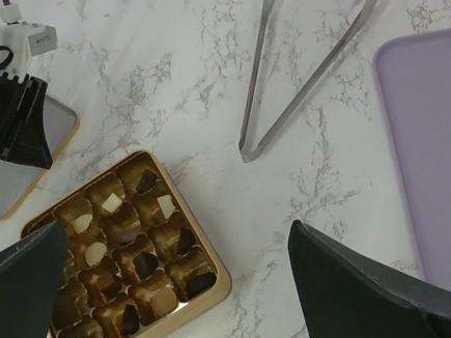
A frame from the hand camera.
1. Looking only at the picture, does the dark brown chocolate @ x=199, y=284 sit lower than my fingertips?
Yes
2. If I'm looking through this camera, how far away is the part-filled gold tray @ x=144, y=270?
About 423 millimeters
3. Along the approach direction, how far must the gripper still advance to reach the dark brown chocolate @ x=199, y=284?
About 99 millimeters
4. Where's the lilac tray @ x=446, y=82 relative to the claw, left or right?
Right
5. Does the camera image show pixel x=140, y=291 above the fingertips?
No
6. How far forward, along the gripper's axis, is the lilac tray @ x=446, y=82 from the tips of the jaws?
About 279 millimeters
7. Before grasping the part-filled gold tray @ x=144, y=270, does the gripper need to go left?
Yes
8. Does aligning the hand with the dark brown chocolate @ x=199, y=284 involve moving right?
Yes
